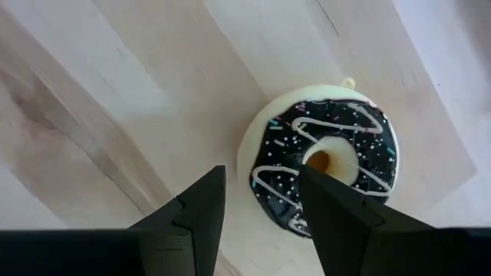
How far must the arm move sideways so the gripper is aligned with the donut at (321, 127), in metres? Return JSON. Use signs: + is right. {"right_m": 0.025}
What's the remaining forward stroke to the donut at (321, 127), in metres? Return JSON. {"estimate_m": 0.013}
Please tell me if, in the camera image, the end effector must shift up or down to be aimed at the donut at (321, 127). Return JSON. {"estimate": "up"}
